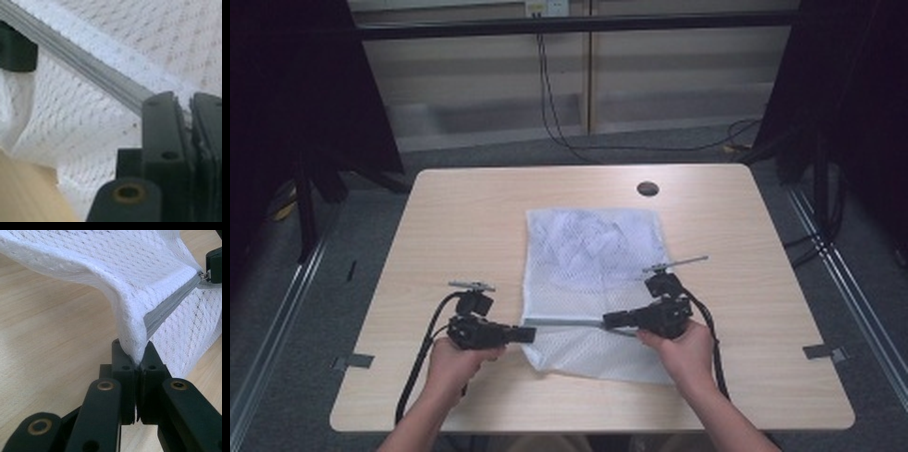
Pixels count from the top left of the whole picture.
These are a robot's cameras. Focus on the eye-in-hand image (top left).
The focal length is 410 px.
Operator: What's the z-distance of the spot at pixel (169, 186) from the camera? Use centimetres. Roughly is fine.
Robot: 7 centimetres
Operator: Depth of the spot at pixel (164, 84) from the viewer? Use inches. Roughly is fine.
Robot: 5 inches
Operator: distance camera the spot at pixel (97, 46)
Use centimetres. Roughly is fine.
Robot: 13 centimetres
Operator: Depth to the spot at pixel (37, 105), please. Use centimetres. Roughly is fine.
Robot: 19 centimetres
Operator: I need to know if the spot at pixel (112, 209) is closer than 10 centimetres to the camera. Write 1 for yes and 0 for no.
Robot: 1
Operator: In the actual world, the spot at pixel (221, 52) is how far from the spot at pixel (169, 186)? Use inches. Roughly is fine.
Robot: 4 inches
